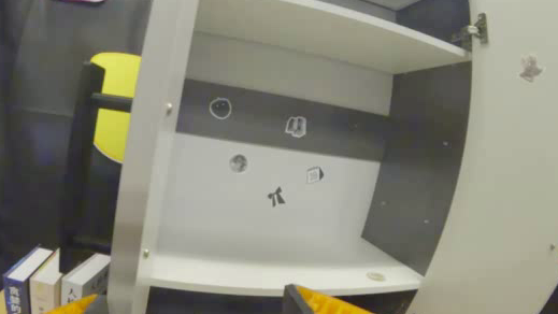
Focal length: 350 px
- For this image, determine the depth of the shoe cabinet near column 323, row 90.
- About 32.3 centimetres.
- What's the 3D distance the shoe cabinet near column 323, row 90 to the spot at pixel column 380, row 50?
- About 7.8 centimetres.
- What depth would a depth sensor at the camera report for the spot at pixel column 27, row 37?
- About 28.8 centimetres.
